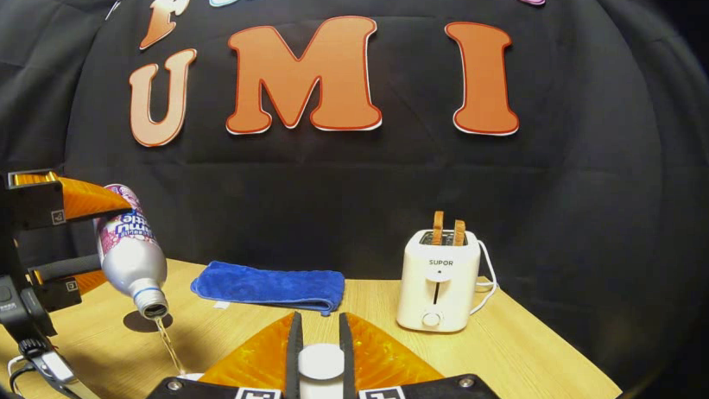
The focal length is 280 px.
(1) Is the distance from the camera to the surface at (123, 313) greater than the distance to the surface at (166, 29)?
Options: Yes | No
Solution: No
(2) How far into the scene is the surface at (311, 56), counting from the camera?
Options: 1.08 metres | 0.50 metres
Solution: 0.50 metres
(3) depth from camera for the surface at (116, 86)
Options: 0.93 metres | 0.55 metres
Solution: 0.55 metres
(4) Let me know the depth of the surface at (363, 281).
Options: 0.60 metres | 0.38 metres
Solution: 0.60 metres
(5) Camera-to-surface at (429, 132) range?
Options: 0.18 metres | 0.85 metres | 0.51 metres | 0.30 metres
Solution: 0.51 metres
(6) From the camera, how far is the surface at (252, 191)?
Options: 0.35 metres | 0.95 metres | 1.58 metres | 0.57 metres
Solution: 0.57 metres
